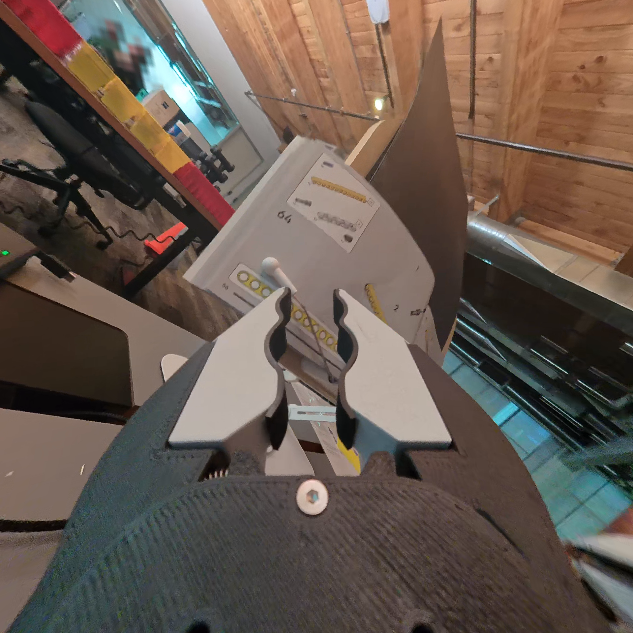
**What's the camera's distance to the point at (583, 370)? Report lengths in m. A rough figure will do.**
3.67 metres.

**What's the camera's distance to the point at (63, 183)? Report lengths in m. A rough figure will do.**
1.60 metres.

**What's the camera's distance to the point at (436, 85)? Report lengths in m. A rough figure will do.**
0.31 metres.

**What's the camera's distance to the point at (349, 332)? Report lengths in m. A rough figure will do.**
0.10 metres.

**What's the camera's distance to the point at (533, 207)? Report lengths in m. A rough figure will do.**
3.05 metres.

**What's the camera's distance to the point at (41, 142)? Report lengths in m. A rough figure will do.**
2.32 metres.

